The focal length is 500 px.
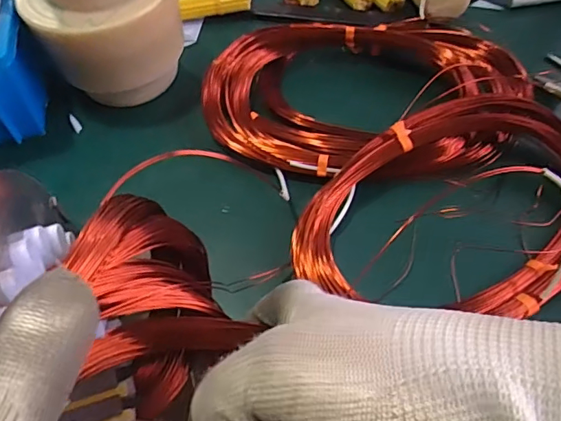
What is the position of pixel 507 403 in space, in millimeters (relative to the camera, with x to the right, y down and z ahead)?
(48, 41, 107)

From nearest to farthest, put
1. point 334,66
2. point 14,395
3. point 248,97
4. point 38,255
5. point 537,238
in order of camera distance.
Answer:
1. point 14,395
2. point 38,255
3. point 537,238
4. point 248,97
5. point 334,66

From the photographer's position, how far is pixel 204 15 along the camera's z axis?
46.0cm

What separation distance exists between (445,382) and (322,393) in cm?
2.8

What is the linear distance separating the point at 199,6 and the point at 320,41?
0.377 ft

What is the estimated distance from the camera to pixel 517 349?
0.378 feet

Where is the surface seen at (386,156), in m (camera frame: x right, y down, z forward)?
(0.070, -0.036, 0.335)

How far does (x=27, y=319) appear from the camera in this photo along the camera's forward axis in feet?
0.330

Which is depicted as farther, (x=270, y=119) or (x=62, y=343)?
(x=270, y=119)

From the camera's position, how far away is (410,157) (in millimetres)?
365

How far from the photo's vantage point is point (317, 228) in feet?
1.040

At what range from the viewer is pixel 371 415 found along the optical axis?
11.4cm

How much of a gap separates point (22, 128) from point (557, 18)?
0.460 metres

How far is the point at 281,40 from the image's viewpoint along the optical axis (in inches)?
17.15

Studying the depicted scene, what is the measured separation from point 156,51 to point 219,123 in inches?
2.74

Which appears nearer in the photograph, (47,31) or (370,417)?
(370,417)

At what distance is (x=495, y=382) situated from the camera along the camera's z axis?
11.0cm

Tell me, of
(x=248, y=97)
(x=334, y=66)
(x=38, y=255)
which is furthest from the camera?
(x=334, y=66)

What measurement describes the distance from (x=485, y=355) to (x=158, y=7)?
0.323m

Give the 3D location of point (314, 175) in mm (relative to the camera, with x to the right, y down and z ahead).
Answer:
(24, -25, 354)

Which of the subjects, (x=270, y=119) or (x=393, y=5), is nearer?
(x=270, y=119)

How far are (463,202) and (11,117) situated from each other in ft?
1.100

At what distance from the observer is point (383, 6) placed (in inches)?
17.74
